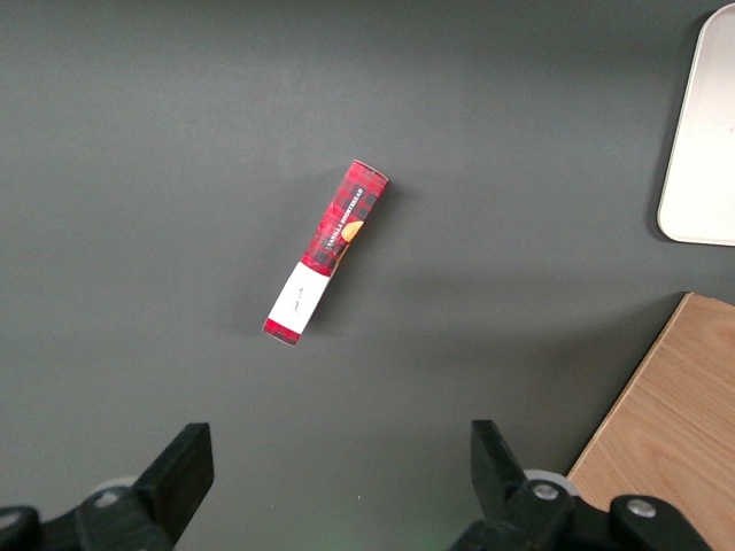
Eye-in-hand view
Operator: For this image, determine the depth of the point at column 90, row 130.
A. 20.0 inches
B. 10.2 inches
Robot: A
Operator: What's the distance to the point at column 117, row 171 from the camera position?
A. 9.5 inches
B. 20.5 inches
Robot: B
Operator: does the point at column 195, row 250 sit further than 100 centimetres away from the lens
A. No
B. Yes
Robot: A
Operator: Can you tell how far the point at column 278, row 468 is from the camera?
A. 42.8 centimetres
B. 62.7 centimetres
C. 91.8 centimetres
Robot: B
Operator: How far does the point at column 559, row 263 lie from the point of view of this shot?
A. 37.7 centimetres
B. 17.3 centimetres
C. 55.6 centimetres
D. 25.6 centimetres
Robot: C
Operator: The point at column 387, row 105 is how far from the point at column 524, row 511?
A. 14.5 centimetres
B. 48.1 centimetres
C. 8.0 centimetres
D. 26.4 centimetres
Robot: B
